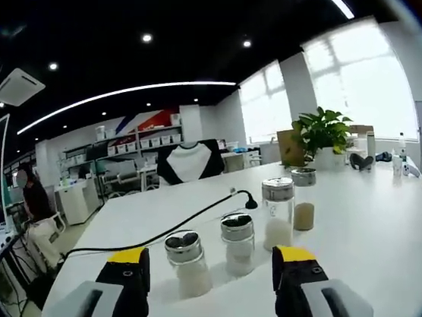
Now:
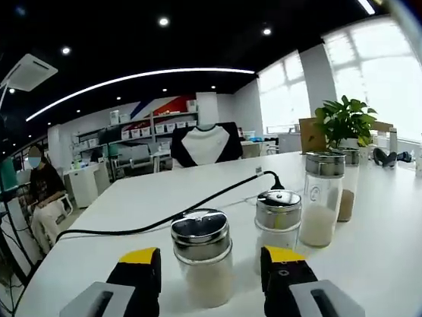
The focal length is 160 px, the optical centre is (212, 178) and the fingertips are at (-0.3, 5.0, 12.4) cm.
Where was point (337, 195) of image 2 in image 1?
[291, 211]
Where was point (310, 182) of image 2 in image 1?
[268, 203]
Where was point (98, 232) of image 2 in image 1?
[101, 249]
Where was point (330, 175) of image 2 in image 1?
[281, 199]
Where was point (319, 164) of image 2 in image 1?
[271, 192]
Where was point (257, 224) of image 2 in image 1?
[223, 239]
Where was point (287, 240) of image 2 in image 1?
[248, 249]
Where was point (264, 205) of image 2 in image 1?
[225, 226]
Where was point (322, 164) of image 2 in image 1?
[273, 192]
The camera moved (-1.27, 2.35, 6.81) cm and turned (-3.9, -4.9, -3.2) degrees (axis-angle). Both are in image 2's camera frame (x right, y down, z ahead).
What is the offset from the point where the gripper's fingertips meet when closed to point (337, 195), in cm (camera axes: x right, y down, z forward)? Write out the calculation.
Same point in image 1: (291, 211)
Lens distortion: too large to triangulate
Depth ≈ 15.0 cm
Right of the camera ≈ 15.2 cm
Down from the camera ≈ 2.1 cm
Offset = (right, down, depth) - fingertips = (15.2, 2.1, 15.0) - (-0.3, 5.0, 12.4) = (15.5, -2.9, 2.6) cm
Between the fingers? no
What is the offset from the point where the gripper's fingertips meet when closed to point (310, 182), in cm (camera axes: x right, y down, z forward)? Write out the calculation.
Same point in image 1: (268, 203)
Lens distortion: too large to triangulate
Depth ≈ 16.3 cm
Right of the camera ≈ 11.5 cm
Down from the camera ≈ 0.5 cm
Offset = (right, down, depth) - fingertips = (11.5, 0.5, 16.3) - (-0.3, 5.0, 12.4) = (11.8, -4.5, 3.9) cm
Between the fingers? no
